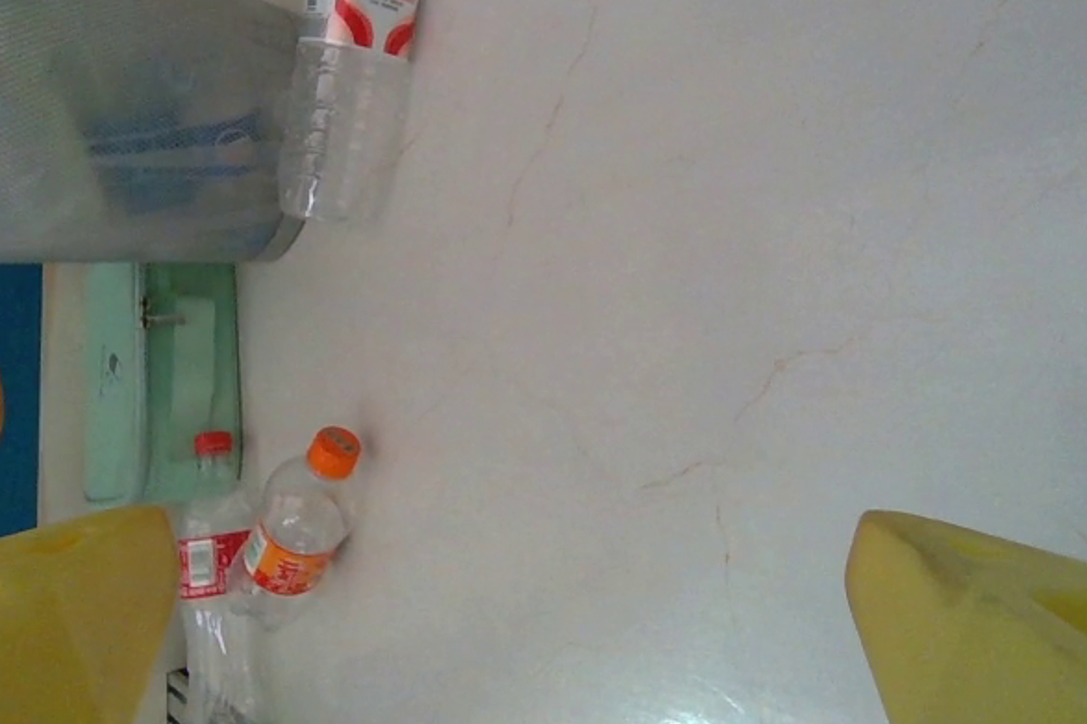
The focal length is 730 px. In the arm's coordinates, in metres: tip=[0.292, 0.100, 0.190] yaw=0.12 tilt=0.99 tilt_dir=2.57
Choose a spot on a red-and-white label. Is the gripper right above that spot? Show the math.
Red-and-white label: at (367, 0)
Where the gripper would land: (982, 439)
Offset right in the image ≈ -0.286 m
Offset up in the image ≈ 0.226 m
Image right, in the arm's axes = (cos(yaw), sin(yaw)) = (cos(0.12), sin(0.12)) = (0.993, 0.120)
Image up, in the arm's axes = (-sin(yaw), cos(yaw)) = (-0.120, 0.993)
Move = offset right × image right + offset up × image up = -0.286 × (0.993, 0.120) + 0.226 × (-0.120, 0.993) = (-0.311, 0.190) m
New position = tip + move = (0.292, 0.100) + (-0.311, 0.190) = (-0.019, 0.290) m
Length of the move = √((-0.311)² + 0.190²) = 0.364 m
Lined up (within 0.02 m)? 0.364 ≥ 0.02, so no
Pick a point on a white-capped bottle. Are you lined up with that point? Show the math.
White-capped bottle: at (347, 108)
Where the gripper would land: (982, 439)
Offset right in the image ≈ -0.310 m
Offset up in the image ≈ 0.168 m
Image right, in the arm's axes = (cos(yaw), sin(yaw)) = (cos(0.12), sin(0.12)) = (0.993, 0.120)
Image up, in the arm's axes = (-sin(yaw), cos(yaw)) = (-0.120, 0.993)
Move = offset right × image right + offset up × image up = -0.310 × (0.993, 0.120) + 0.168 × (-0.120, 0.993) = (-0.328, 0.130) m
New position = tip + move = (0.292, 0.100) + (-0.328, 0.130) = (-0.036, 0.230) m
Length of the move = √((-0.328)² + 0.130²) = 0.353 m
Lined up (within 0.02 m)? 0.353 ≥ 0.02, so no
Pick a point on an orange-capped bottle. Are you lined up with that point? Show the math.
Orange-capped bottle: at (306, 515)
Where the gripper would land: (982, 439)
Offset right in the image ≈ -0.365 m
Offset up in the image ≈ -0.079 m
Image right, in the arm's axes = (cos(yaw), sin(yaw)) = (cos(0.12), sin(0.12)) = (0.993, 0.120)
Image up, in the arm's axes = (-sin(yaw), cos(yaw)) = (-0.120, 0.993)
Move = offset right × image right + offset up × image up = -0.365 × (0.993, 0.120) + (-0.079) × (-0.120, 0.993) = (-0.353, -0.122) m
New position = tip + move = (0.292, 0.100) + (-0.353, -0.122) = (-0.061, -0.022) m
Length of the move = √((-0.353)² + (-0.122)²) = 0.373 m
Lined up (within 0.02 m)? 0.373 ≥ 0.02, so no
